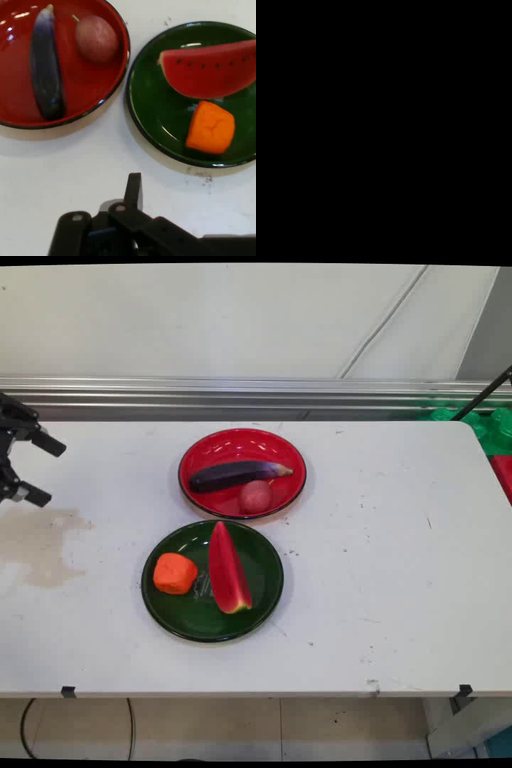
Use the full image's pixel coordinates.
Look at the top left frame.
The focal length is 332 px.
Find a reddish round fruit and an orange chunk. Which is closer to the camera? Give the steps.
Reddish round fruit: pixel (96, 39), depth ≈ 45.1 cm
Orange chunk: pixel (210, 128), depth ≈ 39.7 cm
Depths: 39.7 < 45.1
Closer to the camera: orange chunk
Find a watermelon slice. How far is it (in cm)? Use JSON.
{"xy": [216, 66], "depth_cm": 42.0}
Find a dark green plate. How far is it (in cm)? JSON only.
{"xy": [154, 107], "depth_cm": 46.0}
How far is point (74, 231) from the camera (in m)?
0.113
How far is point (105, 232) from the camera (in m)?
0.119
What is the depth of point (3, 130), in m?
0.459
